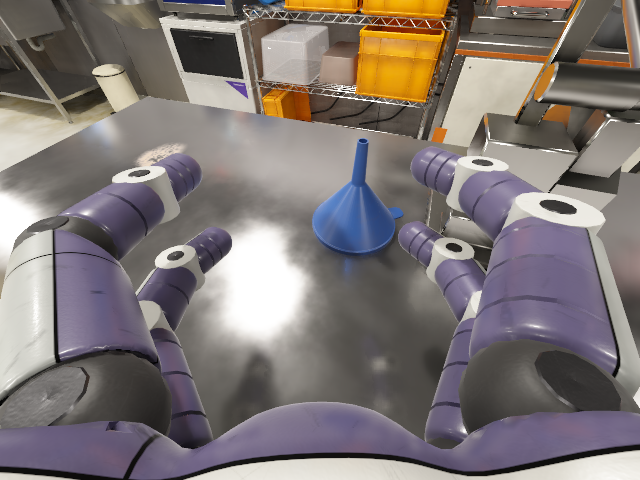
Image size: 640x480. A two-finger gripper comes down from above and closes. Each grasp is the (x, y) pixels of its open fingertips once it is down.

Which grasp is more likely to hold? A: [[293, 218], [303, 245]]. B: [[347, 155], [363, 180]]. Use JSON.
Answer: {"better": "B", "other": "misses"}

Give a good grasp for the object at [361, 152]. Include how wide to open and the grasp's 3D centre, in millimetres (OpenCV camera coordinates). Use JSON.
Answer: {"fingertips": [[332, 178], [384, 158]], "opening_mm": 74, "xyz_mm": [45, -81, 299]}

